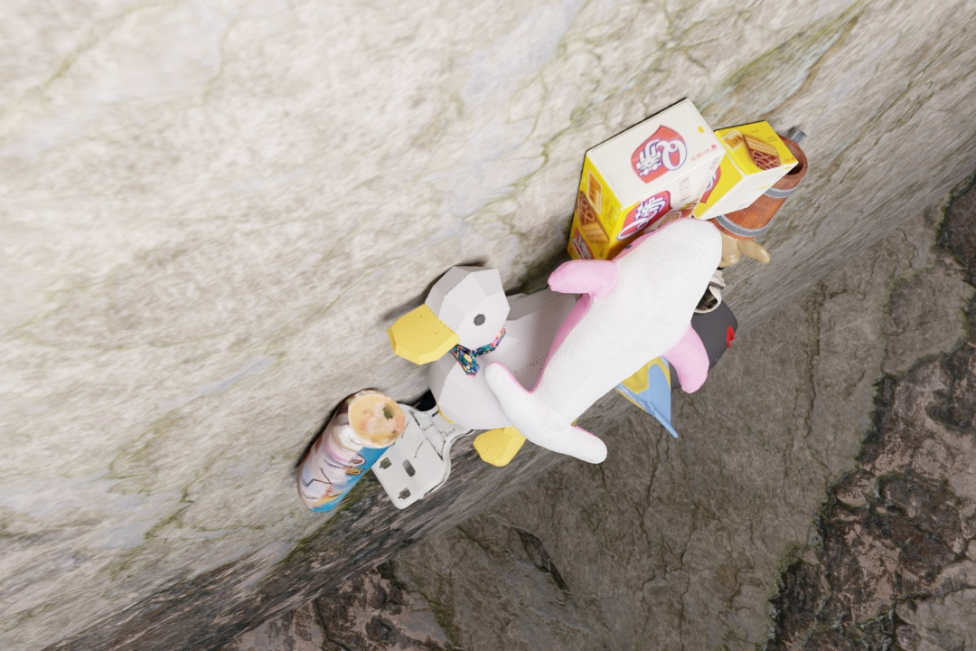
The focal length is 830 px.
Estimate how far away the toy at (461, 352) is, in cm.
87.0
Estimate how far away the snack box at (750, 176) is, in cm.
89.4
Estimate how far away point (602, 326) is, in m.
0.73
